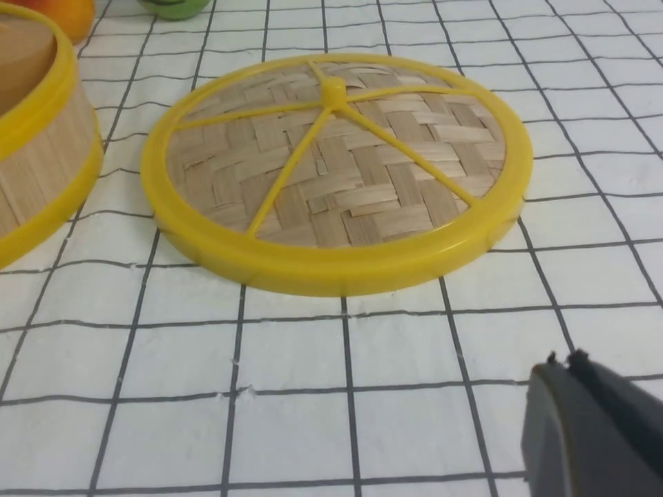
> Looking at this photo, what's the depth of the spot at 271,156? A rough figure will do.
about 33 centimeters
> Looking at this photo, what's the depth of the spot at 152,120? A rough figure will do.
about 42 centimeters
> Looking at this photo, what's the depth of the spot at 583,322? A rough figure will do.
about 28 centimeters
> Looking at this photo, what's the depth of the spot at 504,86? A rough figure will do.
about 44 centimeters
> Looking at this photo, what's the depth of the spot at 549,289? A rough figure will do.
about 30 centimeters
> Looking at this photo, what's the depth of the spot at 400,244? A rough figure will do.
about 30 centimeters
